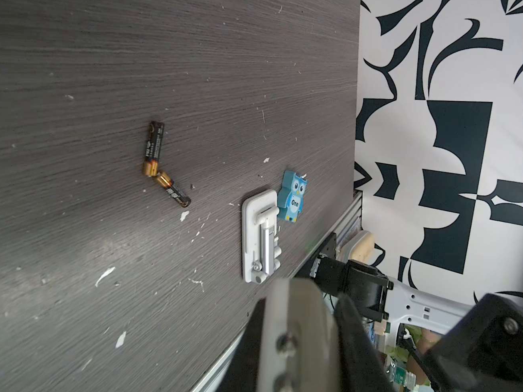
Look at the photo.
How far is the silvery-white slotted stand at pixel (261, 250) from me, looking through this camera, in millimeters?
Around 366 millimeters.
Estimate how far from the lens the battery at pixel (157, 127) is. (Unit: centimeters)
The battery at pixel (157, 127) sits about 22.4 centimeters away.
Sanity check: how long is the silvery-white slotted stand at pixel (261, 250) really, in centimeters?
It's about 11.2 centimeters long.
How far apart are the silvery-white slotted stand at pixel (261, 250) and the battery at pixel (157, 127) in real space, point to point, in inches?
I get 8.3 inches.
